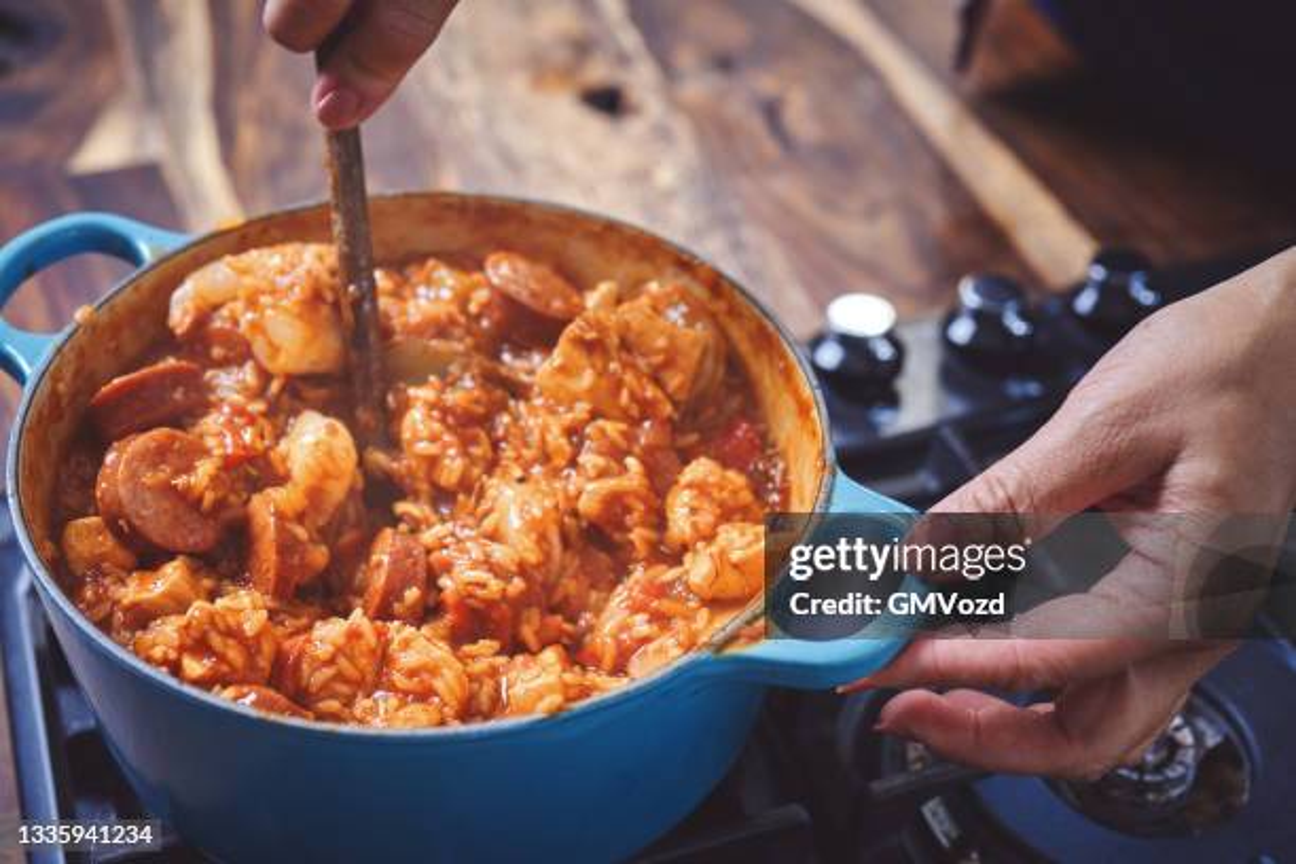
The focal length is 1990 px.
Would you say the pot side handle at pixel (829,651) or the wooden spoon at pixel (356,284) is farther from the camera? The wooden spoon.
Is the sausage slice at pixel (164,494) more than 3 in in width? No.
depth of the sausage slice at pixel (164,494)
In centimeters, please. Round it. 61 cm.
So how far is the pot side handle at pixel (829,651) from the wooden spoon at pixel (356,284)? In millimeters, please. 206 mm.
